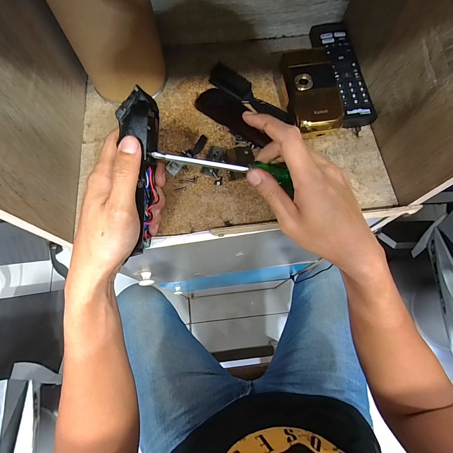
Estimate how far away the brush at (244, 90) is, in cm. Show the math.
Opposite edges: (210, 70), (294, 123)
Real span across the view ≈ 13.2 cm
Apparent span = sqrt((294 - 210)^2 + (123 - 70)^2) = 99 px
Focal length ≈ 260 px
Depth = focal length * real span / apparent span = 260 * 13.2 / 99 = 34.7 cm
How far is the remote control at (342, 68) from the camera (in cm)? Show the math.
Opposite edges: (323, 23), (360, 127)
Real span across the view ≈ 15.3 cm
Apparent span = sqrt((360 - 323)^2 + (127 - 23)^2) = 110 px
Depth = focal length * real span / apparent span = 260 * 15.3 / 110 = 36.2 cm
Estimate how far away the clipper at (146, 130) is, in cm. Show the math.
Opposite edges: (135, 86), (148, 244)
Real span across the view ≈ 16.1 cm
Apparent span = sqrt((148 - 135)^2 + (244 - 86)^2) = 159 px
Depth = focal length * real span / apparent span = 260 * 16.1 / 159 = 26.3 cm
